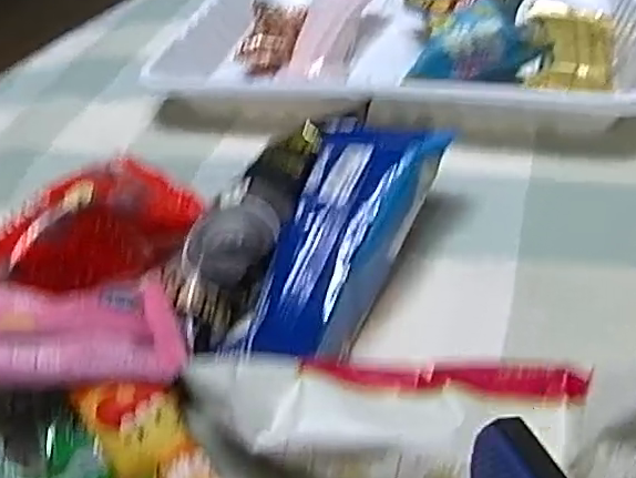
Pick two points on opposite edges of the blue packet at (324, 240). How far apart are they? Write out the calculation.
True size ≈ 4.0 cm
Edges: (287, 220), (388, 277)
Size in pixels = √((388 - 287)² + (277 - 220)²) = 116 px
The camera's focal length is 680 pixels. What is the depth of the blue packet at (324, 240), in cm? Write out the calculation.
Depth = focal length · true size / size in pixels = 680 · 4.0 / 116 = 23.4 cm
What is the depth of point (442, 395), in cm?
17.7
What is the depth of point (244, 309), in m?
0.241
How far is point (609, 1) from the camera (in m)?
0.343
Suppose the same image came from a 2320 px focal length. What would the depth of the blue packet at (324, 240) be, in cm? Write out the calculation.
Depth = focal length · true size / size in pixels = 2320 · 4.0 / 116 = 80.0 cm
